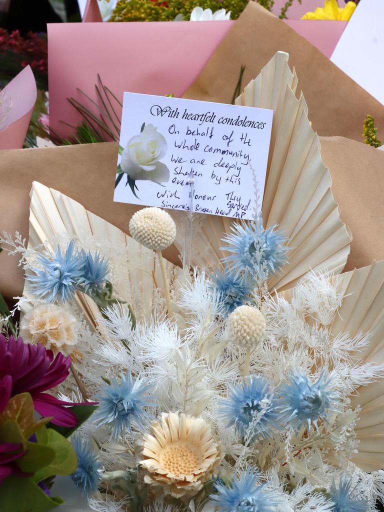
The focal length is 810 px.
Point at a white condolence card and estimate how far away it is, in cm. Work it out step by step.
Position in the image: (192, 154)
Endpoints: (120, 148), (266, 162)
Size in the image = √((266 - 120)² + (162 - 148)²) = 147 px
True size ≈ 9.9 cm
Depth = focal length × true size / size in the image = 810 × 9.9 / 147 = 54.6 cm
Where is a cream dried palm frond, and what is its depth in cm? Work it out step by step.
Position in the image: (285, 187)
Endpoints: (281, 51), (285, 287)
Size in the image = √((285 - 281)² + (287 - 51)²) = 236 px
True size ≈ 15.2 cm
Depth = focal length × true size / size in the image = 810 × 15.2 / 236 = 52.2 cm
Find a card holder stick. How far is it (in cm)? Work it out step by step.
Position in the image: (189, 225)
Endpoints: (185, 269), (192, 170)
Size in the image = √((192 - 185)² + (269 - 170)²) = 99 px
True size ≈ 6.7 cm
Depth = focal length × true size / size in the image = 810 × 6.7 / 99 = 54.8 cm
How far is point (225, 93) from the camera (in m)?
0.609
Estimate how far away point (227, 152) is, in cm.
54.3
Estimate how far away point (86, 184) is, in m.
0.570
